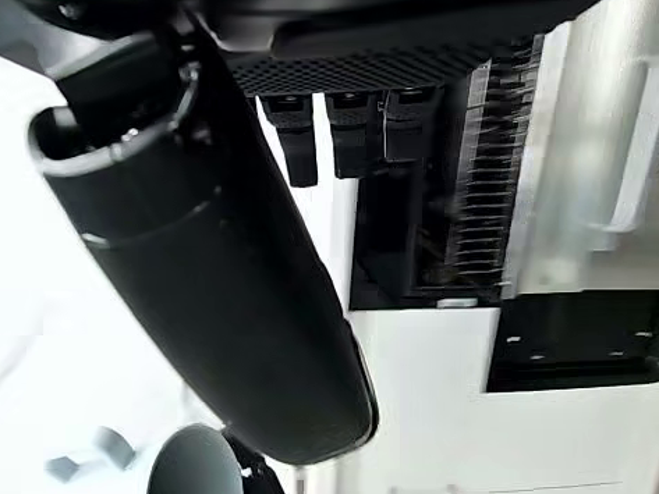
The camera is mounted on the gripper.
For this image, determine the depth of the spot at <585, 351>.
A. 339.9 cm
B. 74.3 cm
C. 158.9 cm
B. 74.3 cm
What is the depth value of the spot at <354, 242>?
A. 57.7 cm
B. 89.3 cm
C. 138.1 cm
A. 57.7 cm
How far apart are the spot at <340, 144> and the spot at <354, 242> in real space, point to point?
A. 20.1 cm
B. 9.7 cm
C. 86.4 cm
D. 41.6 cm
D. 41.6 cm
Between the spot at <174, 283> and the spot at <396, 437>, which is nearer the lens?
A. the spot at <174, 283>
B. the spot at <396, 437>
A. the spot at <174, 283>
i need the depth for the spot at <411, 395>
A. 66.9 cm
B. 109.7 cm
A. 66.9 cm
farther from camera: the spot at <342, 352> or the spot at <340, 144>?
A. the spot at <342, 352>
B. the spot at <340, 144>
B. the spot at <340, 144>
